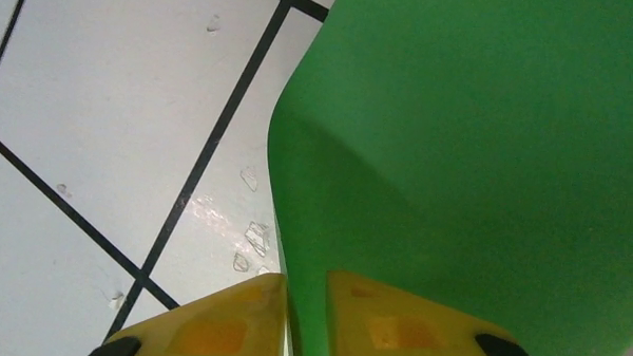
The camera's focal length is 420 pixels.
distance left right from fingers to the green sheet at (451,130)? Right by 3.5 cm
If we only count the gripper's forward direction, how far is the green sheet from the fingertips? 2.2 cm
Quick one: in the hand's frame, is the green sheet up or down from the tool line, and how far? Up by 3.0 cm
